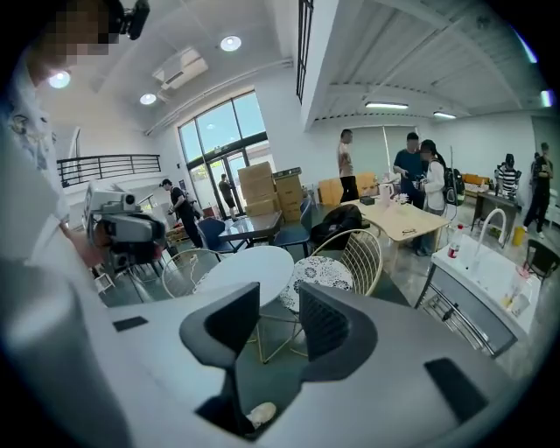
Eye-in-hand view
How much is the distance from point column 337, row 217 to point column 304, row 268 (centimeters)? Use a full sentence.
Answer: Point column 304, row 268 lies at a distance from point column 337, row 217 of about 72.0 centimetres.
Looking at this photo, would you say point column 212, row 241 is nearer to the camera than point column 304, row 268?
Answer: no
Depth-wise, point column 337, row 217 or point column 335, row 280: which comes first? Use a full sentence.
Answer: Checking point column 337, row 217 against point column 335, row 280, the one with less depth is point column 335, row 280.
